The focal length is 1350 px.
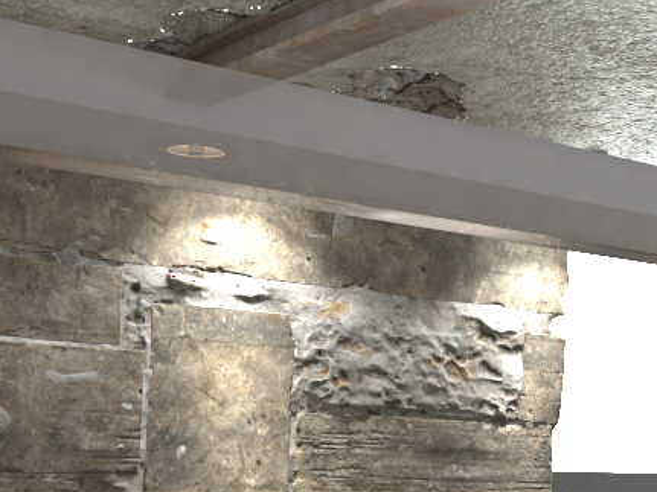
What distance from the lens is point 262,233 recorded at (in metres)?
3.15

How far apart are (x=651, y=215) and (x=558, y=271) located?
1.98 m

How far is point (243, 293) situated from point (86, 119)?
6.02 ft

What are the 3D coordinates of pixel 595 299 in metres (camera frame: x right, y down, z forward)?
(0.85, 0.17, 4.25)

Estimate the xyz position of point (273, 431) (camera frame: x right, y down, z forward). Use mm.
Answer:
(-127, 429, 3114)

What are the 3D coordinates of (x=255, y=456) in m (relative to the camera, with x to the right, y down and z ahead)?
(-0.17, 0.48, 3.08)

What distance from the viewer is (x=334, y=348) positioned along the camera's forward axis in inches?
126

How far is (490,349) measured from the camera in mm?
3475

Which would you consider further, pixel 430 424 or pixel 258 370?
pixel 430 424

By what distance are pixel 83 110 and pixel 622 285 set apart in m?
3.27

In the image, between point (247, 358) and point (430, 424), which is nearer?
point (247, 358)

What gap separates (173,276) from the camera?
9.87 ft

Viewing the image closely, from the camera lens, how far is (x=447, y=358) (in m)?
3.39

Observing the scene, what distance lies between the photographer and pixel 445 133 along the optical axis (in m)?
1.51

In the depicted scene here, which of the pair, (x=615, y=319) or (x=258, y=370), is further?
(x=615, y=319)

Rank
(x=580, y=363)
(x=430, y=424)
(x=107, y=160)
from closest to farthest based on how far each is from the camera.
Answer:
(x=107, y=160) → (x=430, y=424) → (x=580, y=363)

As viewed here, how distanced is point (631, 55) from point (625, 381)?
1873 mm

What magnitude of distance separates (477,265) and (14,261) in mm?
1218

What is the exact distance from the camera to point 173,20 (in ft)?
8.67

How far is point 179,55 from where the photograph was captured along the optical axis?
2820 mm

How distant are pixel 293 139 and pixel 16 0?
130 centimetres

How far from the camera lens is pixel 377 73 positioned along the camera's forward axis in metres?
2.95

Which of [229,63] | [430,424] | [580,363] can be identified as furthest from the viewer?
[580,363]
